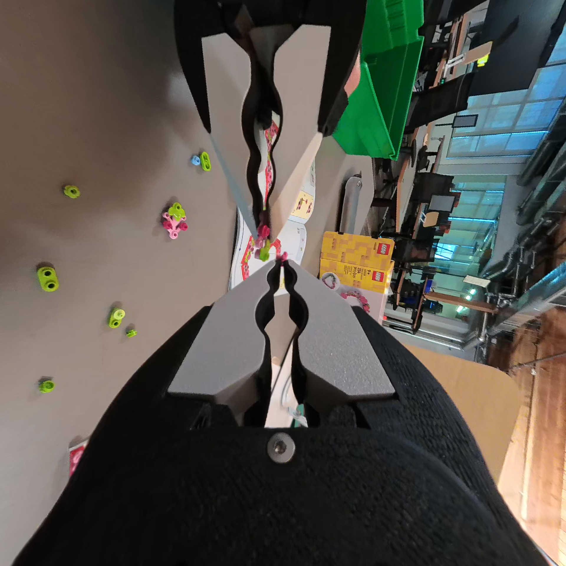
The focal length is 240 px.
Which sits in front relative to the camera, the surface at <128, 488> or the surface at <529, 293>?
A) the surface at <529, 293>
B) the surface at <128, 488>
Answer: B
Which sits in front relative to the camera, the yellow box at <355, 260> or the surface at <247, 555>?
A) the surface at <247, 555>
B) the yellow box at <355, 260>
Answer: A
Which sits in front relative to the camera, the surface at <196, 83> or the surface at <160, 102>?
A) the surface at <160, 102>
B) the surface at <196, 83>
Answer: B
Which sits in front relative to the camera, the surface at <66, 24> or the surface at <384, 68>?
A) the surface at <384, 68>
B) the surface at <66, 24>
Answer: B
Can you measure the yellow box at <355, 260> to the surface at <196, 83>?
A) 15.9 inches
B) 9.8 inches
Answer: A
